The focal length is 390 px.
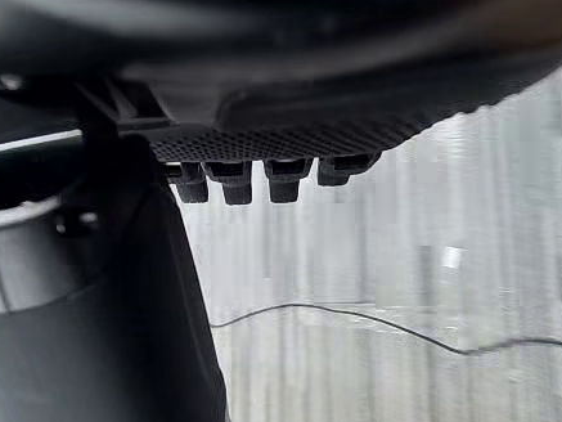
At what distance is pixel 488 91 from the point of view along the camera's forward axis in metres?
0.06

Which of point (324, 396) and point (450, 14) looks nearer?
point (450, 14)

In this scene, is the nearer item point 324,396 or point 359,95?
point 359,95

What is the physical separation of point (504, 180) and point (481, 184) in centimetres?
3.7

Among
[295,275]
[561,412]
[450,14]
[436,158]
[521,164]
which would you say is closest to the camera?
[450,14]

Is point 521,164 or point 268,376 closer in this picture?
point 521,164

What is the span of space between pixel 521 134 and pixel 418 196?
20.0cm

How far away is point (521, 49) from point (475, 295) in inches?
30.04

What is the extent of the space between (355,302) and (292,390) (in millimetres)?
327

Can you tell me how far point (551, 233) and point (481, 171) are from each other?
157 millimetres

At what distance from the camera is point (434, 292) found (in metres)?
0.78

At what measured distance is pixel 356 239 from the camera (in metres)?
0.94

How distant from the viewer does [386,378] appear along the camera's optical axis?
32.54 inches

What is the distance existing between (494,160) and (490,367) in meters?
0.36

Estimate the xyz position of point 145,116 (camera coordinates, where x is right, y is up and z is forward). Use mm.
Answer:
(-20, 14, 57)

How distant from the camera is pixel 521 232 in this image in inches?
27.14

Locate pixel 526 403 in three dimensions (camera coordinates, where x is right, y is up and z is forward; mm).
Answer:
(389, -307, 631)

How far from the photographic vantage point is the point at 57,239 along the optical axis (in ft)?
0.15

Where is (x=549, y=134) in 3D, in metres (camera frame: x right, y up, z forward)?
(0.429, 0.120, 0.686)

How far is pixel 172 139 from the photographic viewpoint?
0.223 ft

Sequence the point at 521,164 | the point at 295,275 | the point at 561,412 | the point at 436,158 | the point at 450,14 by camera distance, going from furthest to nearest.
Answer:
the point at 295,275 > the point at 436,158 > the point at 521,164 > the point at 561,412 > the point at 450,14

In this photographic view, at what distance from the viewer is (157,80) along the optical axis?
2.02 inches

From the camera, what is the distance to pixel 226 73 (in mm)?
51
